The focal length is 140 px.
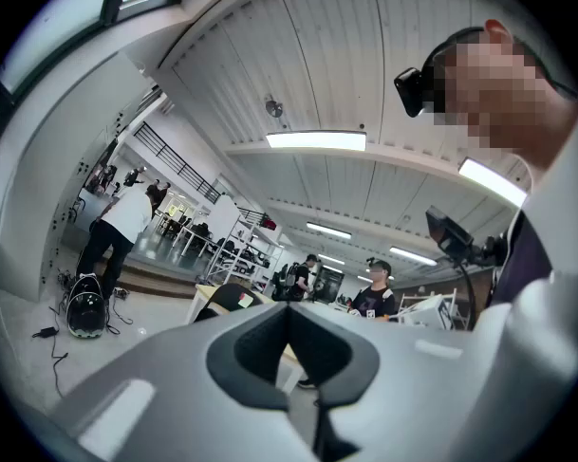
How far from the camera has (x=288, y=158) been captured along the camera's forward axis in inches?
90.06

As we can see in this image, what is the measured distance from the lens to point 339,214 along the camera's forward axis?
3.33 m

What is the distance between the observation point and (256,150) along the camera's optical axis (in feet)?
6.99

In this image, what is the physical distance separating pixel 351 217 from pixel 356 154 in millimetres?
1950

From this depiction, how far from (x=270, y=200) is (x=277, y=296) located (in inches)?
105.70

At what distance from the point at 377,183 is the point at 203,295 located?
8.459 ft

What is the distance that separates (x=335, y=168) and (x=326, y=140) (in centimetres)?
81.4

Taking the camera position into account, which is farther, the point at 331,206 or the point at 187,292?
the point at 331,206

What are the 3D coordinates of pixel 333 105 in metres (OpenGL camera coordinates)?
(0.485, 1.353, -1.225)

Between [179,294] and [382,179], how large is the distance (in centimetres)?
354.8

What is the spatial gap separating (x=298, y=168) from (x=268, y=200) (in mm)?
1826

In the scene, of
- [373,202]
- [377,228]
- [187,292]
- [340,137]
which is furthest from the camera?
[377,228]

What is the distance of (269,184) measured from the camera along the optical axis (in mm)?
3348

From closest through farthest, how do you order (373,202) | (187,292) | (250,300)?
(250,300), (187,292), (373,202)

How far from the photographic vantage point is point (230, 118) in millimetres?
1826

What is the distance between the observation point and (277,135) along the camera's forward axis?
4.912ft

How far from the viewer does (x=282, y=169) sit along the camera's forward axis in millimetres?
2611

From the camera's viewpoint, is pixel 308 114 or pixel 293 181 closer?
pixel 308 114

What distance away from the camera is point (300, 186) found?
292.5cm

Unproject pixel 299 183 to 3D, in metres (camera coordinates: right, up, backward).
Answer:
(0.215, 0.970, -2.839)

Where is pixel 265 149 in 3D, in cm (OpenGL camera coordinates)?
(-36.5, 127.4, -204.2)

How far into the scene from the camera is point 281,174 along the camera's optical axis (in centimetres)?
276.9

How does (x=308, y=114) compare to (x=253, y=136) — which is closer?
(x=308, y=114)
